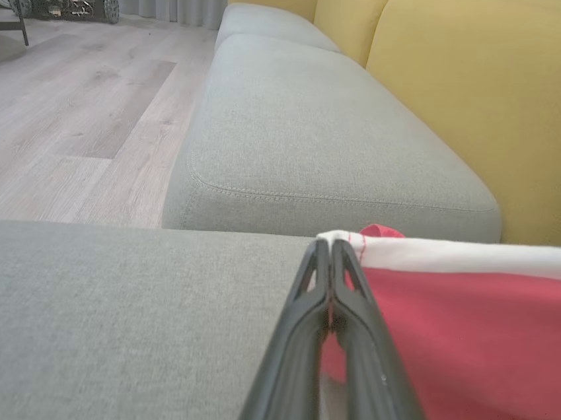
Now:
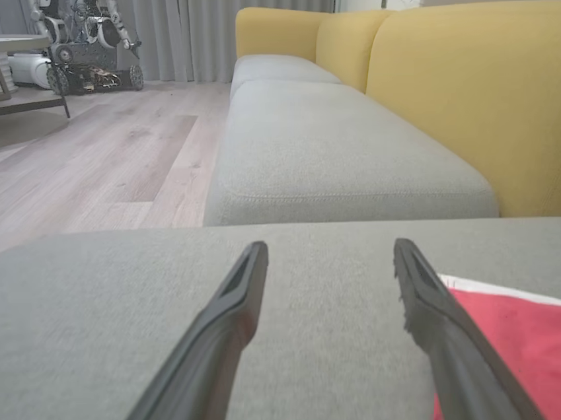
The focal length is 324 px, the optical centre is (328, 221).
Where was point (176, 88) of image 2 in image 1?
[155, 27]
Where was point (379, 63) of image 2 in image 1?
[386, 38]
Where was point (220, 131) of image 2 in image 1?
[200, 84]
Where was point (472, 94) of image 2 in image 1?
[489, 94]
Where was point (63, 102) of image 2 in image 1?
[21, 26]
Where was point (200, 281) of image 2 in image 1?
[137, 341]
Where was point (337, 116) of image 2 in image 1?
[336, 94]
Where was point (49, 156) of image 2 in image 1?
out of view
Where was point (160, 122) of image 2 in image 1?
[133, 65]
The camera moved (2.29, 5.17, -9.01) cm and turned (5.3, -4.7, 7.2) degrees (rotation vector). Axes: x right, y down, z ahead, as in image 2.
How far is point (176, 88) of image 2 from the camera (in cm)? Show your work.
Same point in image 1: (155, 27)
Lens distortion: small
With the camera's turn undone = (155, 27) rotated by (-5.3, 4.7, -7.2) degrees = (176, 92)
Disparity in y = 92 − 88 = 4 px, too small to triangulate
Depth by eye ≈ 291.5 cm
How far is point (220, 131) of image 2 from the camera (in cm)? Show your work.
Same point in image 1: (200, 84)
Lens distortion: small
With the camera's turn undone = (200, 84) rotated by (-5.3, 4.7, -7.2) degrees = (220, 136)
Disparity in y = 136 − 131 = 5 px, too small to triangulate
Depth by eye ≈ 190.6 cm
